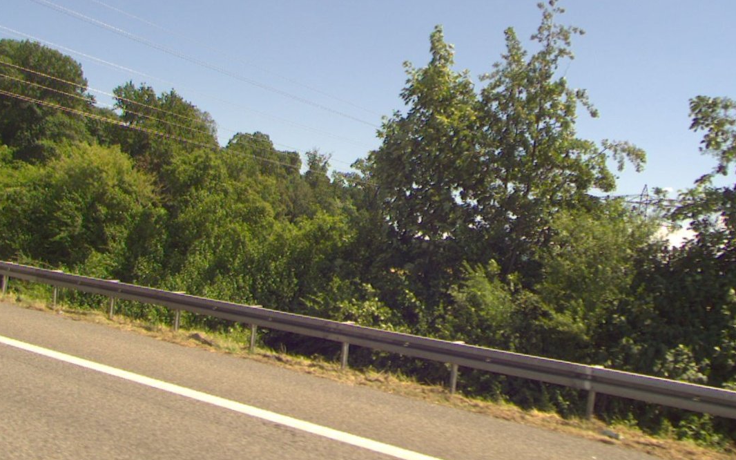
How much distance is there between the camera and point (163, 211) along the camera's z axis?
20.8 meters

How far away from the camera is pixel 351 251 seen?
15630 millimetres

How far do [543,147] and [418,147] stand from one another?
8.15 ft

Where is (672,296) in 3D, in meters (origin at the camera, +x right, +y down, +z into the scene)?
(4.86, 1.02, 10.68)

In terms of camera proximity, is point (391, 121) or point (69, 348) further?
point (391, 121)

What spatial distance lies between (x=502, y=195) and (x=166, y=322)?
829cm

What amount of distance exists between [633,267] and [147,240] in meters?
13.5

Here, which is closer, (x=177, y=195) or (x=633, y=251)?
(x=633, y=251)

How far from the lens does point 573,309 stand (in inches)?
437

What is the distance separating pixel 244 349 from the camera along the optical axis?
1240cm

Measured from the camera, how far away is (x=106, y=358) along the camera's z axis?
9404 millimetres

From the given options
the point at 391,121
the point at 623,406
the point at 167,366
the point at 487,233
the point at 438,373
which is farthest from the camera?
the point at 391,121

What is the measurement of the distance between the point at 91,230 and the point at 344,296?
10.3 meters

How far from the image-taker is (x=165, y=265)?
17844mm

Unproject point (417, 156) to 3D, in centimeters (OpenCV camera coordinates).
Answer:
(102, -143, 1394)

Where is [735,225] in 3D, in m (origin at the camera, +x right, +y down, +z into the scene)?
(5.80, -0.07, 10.61)

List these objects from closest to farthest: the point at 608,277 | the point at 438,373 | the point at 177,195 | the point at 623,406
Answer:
the point at 623,406 → the point at 608,277 → the point at 438,373 → the point at 177,195

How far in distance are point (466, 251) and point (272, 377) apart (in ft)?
17.0

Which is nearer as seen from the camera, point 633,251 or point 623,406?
point 623,406

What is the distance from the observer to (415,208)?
45.0 ft

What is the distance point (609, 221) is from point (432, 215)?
3420 millimetres

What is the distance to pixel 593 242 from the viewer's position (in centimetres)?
1174

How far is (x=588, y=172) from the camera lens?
13.4m
